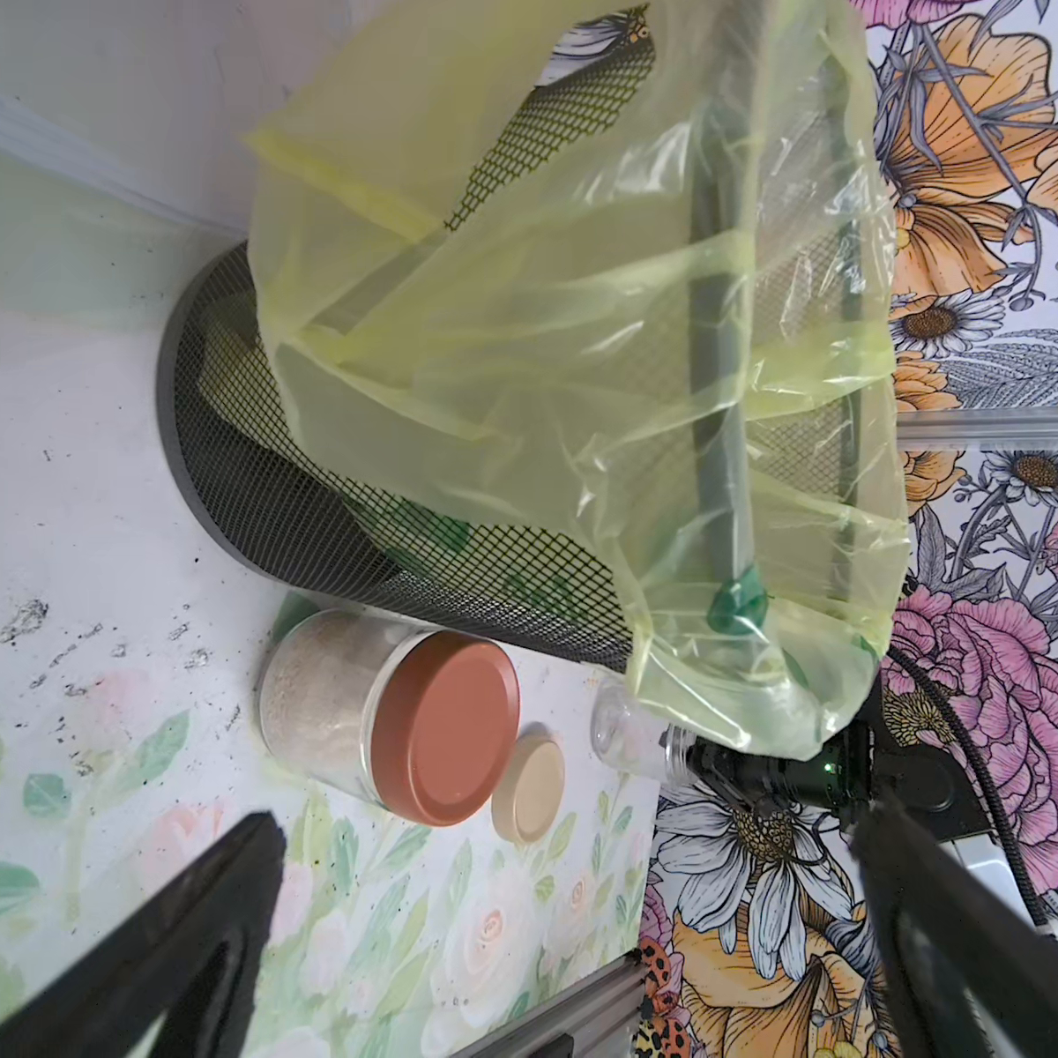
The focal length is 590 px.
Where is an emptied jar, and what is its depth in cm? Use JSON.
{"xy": [388, 703], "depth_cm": 26.3}
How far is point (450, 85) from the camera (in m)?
0.14
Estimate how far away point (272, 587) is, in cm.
31.5
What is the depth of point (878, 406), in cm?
30.0
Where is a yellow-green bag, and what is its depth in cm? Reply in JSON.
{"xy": [606, 365], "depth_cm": 11.6}
